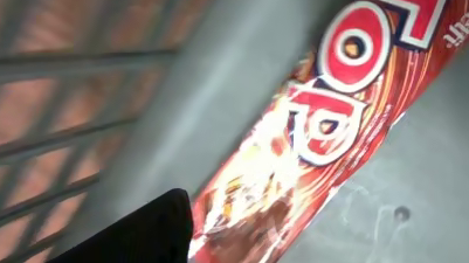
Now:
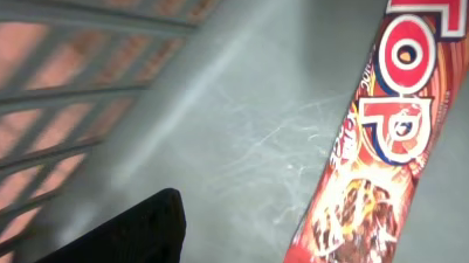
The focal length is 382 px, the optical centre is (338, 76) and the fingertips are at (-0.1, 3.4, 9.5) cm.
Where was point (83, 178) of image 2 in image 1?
[89, 215]
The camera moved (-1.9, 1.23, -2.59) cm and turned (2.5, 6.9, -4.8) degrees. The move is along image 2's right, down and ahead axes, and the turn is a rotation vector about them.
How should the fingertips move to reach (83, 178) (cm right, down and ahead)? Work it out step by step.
Match in image 1: (89, 215)
Lens distortion: small
With the camera's turn undone = (89, 215) rotated by (-2.5, -6.9, 4.8) degrees = (-1, 223)
Disparity in x = -1 − 83 = -84 px
Pixels from centre = -1 − 338 = -339 px
Depth = (focal length × move right − pixels from centre × move ahead) ÷ disparity = (382 × (-1.9) − (-339) × (-2.59)) ÷ (-84) = (-725.8 − 878.01) ÷ (-84) = -1603.81 ÷ (-84) = 19.1 cm
Right of the camera ≈ -13.0 cm
Down from the camera ≈ 5.1 cm
From the fingertips = (right, down, depth) − fingertips = (-13.0, 5.1, 19.1) − (-0.1, 3.4, 9.5) = (-12.9, 1.7, 9.6) cm
Would the fingertips close on that exact spot? no
